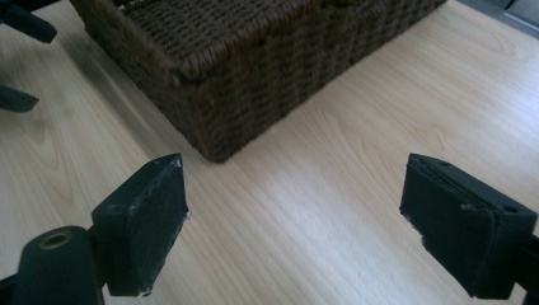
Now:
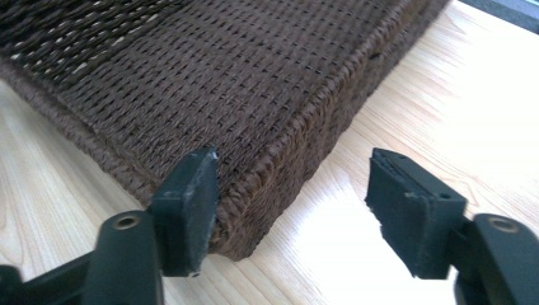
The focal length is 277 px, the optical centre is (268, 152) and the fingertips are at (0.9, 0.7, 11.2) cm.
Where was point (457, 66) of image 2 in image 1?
[453, 54]
